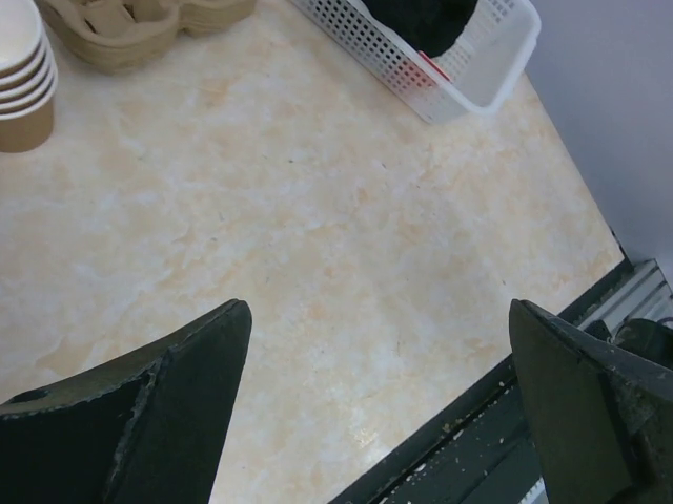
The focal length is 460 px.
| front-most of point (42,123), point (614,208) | point (42,123) |
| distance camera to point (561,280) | 0.672 m |
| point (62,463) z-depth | 0.066 m |
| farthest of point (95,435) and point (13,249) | point (13,249) |
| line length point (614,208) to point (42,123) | 0.862 m |
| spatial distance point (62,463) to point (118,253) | 0.417 m |
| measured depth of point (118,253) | 0.448 m |
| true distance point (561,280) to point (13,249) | 0.677 m |
